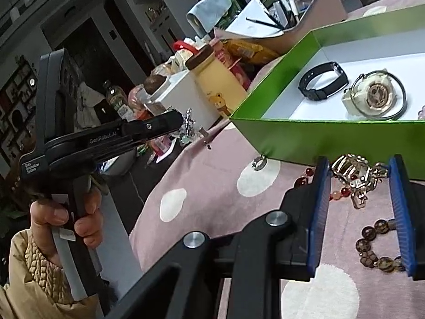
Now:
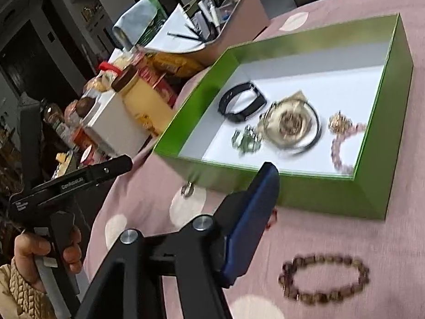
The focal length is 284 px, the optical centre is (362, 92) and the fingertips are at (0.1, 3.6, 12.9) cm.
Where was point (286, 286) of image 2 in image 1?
[364, 252]
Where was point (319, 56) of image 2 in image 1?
[403, 38]
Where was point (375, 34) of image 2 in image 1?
out of view
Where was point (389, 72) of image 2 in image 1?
out of view
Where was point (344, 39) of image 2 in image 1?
out of view
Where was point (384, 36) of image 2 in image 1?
out of view
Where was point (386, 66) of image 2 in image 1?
out of view
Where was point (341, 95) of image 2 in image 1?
out of view
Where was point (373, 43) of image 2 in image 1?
out of view
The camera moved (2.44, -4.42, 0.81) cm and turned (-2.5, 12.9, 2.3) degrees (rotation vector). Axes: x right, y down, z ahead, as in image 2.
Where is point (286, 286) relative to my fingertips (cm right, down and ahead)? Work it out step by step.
In image 1: (364, 252)
Lens distortion: too large to triangulate
Estimated depth ≈ 18.7 cm
Right of the camera ≈ -6.2 cm
Down from the camera ≈ 16.0 cm
Offset = (right, down, depth) − fingertips = (-6.2, 16.0, 18.7) − (0.1, 3.6, 12.9) = (-6.3, 12.4, 5.8) cm
Is that point where the fingertips would close? no
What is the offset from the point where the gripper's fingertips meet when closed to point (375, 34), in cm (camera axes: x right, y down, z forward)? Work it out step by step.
In image 1: out of view, so can't triangulate
Estimated depth ≈ 33.2 cm
Right of the camera = (x − centre x) × depth ÷ focal length = (375 − 362) × 33.2 ÷ 284 = 1.5 cm
Down from the camera = (y − centre y) × depth ÷ focal length = (34 − 92) × 33.2 ÷ 284 = -6.8 cm
Offset = (right, down, depth) − fingertips = (1.5, -6.8, 33.2) − (0.1, 3.6, 12.9) = (1.4, -10.4, 20.3) cm
Is that point where the fingertips would close? no
